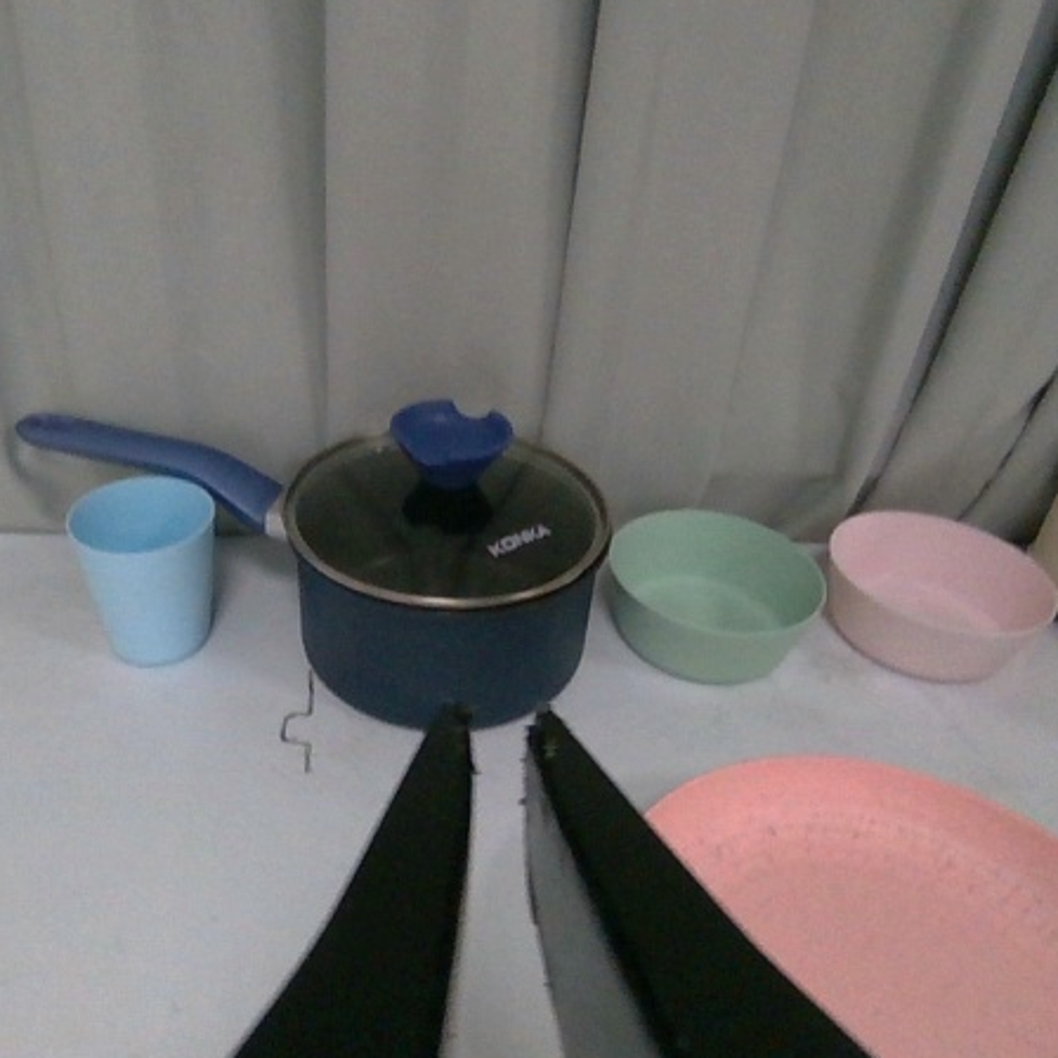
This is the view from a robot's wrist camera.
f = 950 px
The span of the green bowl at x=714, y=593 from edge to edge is 11.6 centimetres.
